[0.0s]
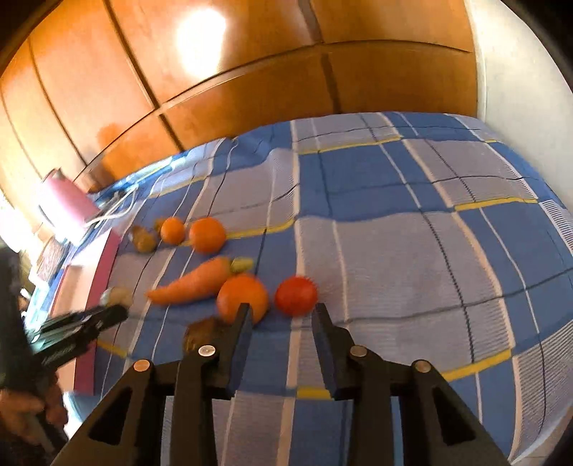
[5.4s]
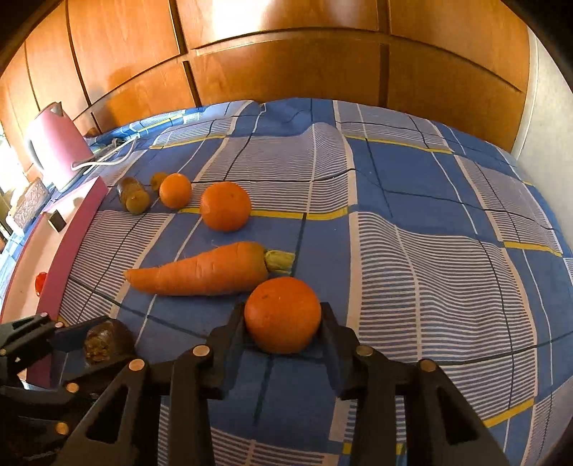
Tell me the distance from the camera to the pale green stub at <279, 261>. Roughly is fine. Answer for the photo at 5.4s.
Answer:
13cm
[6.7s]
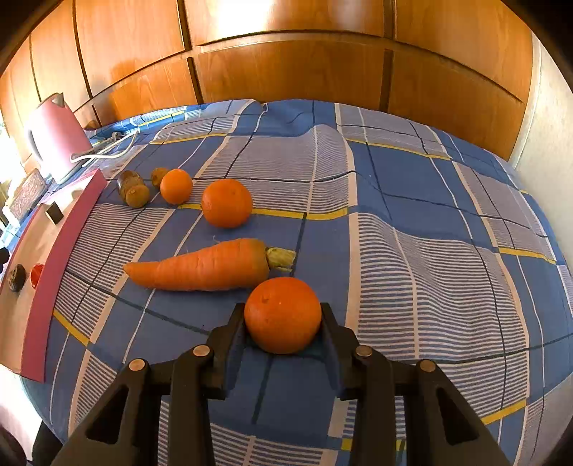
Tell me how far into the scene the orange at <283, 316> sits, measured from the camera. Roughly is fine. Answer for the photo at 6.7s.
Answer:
9cm
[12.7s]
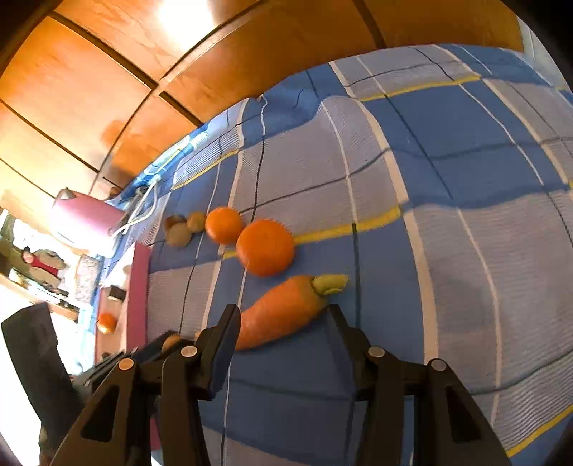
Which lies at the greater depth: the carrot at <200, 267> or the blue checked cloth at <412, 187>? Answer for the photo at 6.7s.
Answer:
the blue checked cloth
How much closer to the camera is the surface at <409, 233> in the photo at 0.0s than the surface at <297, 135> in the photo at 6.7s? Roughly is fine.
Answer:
10cm
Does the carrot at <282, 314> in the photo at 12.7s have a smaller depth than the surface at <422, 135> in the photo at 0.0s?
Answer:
yep
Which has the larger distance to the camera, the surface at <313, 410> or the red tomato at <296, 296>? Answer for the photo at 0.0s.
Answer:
the red tomato at <296, 296>
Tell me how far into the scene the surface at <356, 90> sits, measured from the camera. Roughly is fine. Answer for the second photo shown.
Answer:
32cm
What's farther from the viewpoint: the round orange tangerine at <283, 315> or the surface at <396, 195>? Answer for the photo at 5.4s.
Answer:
the surface at <396, 195>
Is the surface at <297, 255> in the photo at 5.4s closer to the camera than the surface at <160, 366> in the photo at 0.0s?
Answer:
nope
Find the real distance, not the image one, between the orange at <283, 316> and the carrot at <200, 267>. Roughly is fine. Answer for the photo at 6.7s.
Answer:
6cm
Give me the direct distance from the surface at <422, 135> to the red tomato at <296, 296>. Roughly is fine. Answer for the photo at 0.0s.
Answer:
33cm
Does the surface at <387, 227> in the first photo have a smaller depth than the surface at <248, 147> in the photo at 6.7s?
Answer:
yep
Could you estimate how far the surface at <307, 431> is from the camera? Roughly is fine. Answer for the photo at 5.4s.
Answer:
8cm
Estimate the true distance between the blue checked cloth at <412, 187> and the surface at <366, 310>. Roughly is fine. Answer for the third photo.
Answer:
16cm
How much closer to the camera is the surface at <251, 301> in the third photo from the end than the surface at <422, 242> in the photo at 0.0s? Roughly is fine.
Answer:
6cm
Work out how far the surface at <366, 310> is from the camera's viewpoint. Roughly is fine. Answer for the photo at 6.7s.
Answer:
12cm
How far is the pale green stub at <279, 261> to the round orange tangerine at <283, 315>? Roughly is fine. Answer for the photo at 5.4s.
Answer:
4cm
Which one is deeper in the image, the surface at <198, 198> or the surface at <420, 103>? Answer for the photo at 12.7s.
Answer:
the surface at <198, 198>
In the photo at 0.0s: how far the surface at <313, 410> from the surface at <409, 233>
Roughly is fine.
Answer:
16cm
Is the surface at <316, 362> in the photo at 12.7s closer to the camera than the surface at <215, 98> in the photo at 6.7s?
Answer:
yep
